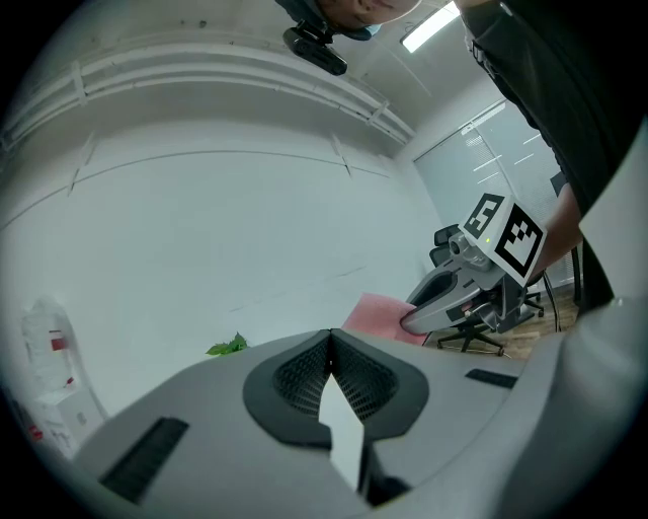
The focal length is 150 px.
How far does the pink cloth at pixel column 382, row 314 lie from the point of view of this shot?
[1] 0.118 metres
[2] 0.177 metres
2
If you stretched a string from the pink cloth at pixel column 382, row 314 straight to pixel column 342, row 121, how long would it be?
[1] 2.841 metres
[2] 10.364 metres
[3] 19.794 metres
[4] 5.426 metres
1
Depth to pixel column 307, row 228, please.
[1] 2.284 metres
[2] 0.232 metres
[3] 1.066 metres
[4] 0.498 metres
3
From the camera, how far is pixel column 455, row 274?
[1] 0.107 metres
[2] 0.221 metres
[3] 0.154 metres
3
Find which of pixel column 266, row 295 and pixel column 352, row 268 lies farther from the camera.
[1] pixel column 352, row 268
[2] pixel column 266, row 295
1
